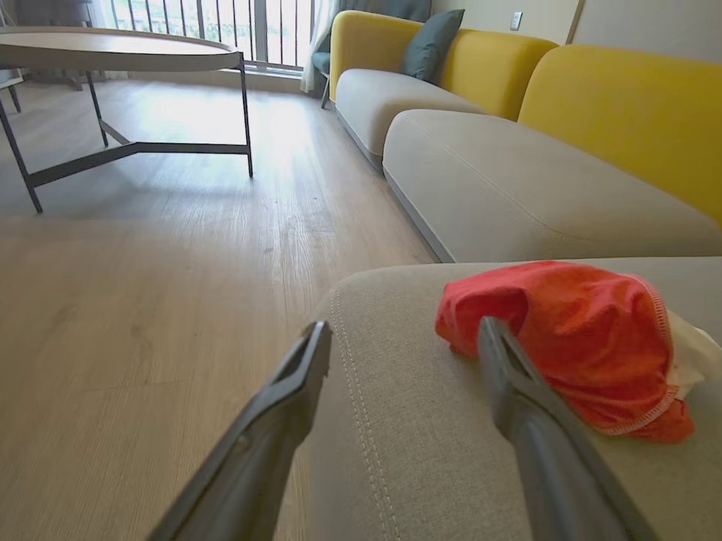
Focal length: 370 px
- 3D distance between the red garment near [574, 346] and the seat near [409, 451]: 13.4 cm
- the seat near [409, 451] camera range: 25.8 cm
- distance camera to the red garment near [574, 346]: 24.0 cm
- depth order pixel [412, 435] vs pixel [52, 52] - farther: pixel [52, 52]
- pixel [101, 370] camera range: 74.1 cm
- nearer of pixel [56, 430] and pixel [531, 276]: pixel [531, 276]
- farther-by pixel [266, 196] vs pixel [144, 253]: 37.5 cm
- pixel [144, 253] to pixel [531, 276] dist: 109.1 cm
